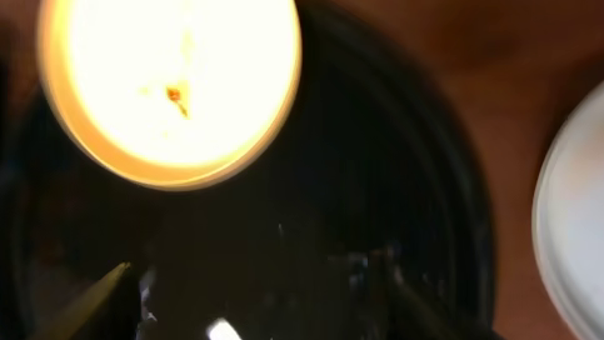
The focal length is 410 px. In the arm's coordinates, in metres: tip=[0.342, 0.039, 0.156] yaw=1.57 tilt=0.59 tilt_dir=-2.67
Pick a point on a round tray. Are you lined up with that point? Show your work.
Round tray: pixel (363, 183)
Where the gripper would land: (322, 221)
Gap right in the picture: about 0.026 m
Gap up in the picture: about 0.025 m
Picture right, in the arm's axes = (cos(yaw), sin(yaw)) = (cos(1.57), sin(1.57)) = (0.001, 1.000)
Picture up, in the arm's axes = (-sin(yaw), cos(yaw)) = (-1.000, 0.001)
Move = gap right * picture right + gap up * picture up = 0.026 * (0.001, 1.000) + 0.025 * (-1.000, 0.001) = (-0.025, 0.026) m
Goal = tip + move = (0.342, 0.039) + (-0.025, 0.026) = (0.317, 0.065) m
Length of the move = sqrt((-0.025)^2 + 0.026^2) = 0.036 m
Lined up (within 0.02 m)? 0.036 >= 0.02, so no
